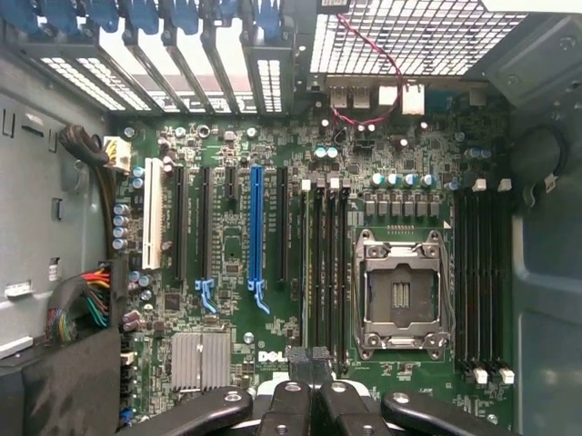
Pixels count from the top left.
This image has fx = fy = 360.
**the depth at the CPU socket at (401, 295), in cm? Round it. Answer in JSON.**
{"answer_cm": 29}

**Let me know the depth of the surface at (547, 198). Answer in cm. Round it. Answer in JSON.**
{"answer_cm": 26}

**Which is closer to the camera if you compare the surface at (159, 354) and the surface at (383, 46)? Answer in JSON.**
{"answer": "surface at (383, 46)"}

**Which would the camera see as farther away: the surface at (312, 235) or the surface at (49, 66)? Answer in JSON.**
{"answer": "surface at (312, 235)"}

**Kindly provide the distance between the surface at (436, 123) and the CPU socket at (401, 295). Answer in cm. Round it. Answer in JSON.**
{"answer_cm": 15}

